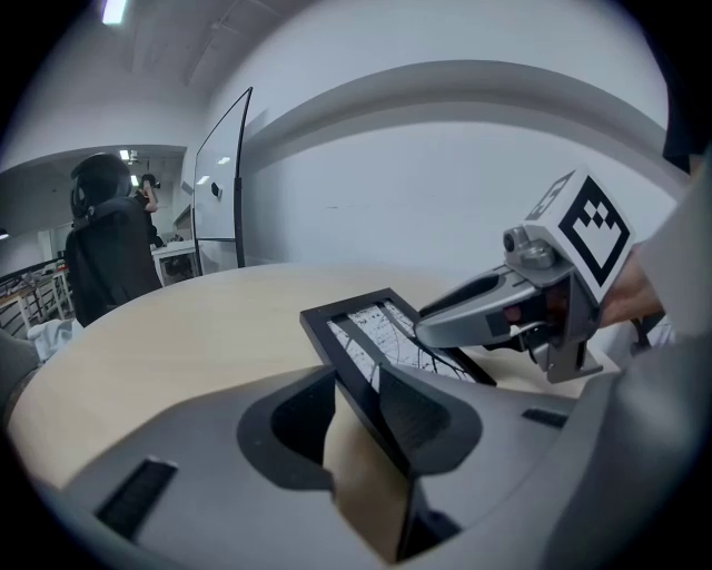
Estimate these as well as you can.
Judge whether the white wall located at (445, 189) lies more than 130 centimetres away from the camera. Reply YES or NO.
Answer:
NO.
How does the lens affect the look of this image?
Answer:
It gives a wide fisheye view, with curved lines and dark, rounded corners.
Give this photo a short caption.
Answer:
Grippers at a framed picture on a table
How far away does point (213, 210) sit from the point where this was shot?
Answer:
~94.8 centimetres.
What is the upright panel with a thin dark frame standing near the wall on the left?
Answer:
It looks like a whiteboard.
